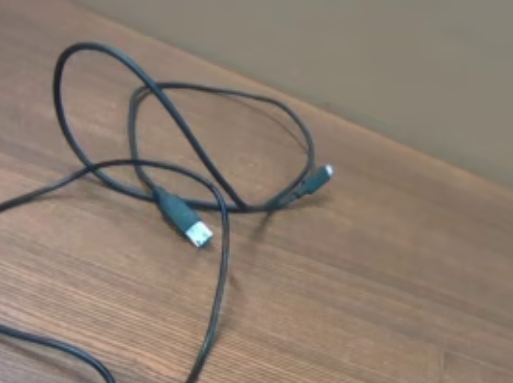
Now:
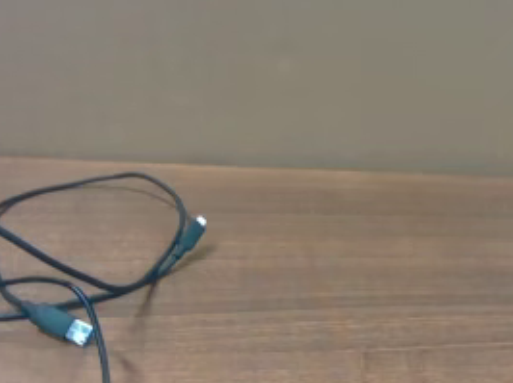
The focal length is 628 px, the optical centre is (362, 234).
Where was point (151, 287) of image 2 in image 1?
[267, 215]
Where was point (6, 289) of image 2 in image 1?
[141, 168]
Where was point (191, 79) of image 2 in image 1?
[357, 33]
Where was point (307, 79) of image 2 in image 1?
[463, 72]
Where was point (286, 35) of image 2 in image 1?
[462, 24]
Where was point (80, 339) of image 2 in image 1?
[197, 240]
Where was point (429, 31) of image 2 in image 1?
out of view
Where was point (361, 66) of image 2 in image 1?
out of view
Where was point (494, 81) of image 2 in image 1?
out of view
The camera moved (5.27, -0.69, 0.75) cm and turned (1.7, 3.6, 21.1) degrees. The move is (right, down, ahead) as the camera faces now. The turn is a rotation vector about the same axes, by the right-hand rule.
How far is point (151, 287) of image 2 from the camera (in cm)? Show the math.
Same point in image 1: (267, 215)
Lens distortion: small
Corrected for the turn = (267, 215) rotated by (-1.7, -3.6, -21.1) degrees = (230, 276)
Shift in x = 230 - 151 = 79 px
Pixels from centre = 230 - 362 = -132 px
Depth = (focal length * move right - pixels from centre * move ahead) / shift = (628 * 5.27 - (-132) * 0.75) / 79 = (3309.56 - (-99)) / 79 = 3408.56 / 79 = 43.1 cm
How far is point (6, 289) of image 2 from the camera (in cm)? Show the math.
Same point in image 1: (141, 168)
Lens distortion: small
Corrected for the turn = (141, 168) rotated by (-1.7, -3.6, -21.1) degrees = (91, 278)
Shift in x = 91 - 6 = 85 px
Pixels from centre = 91 - 362 = -271 px
Depth = (focal length * move right - pixels from centre * move ahead) / shift = (628 * 5.27 - (-271) * 0.75) / 85 = (3309.56 - (-203.25)) / 85 = 3512.81 / 85 = 41.3 cm
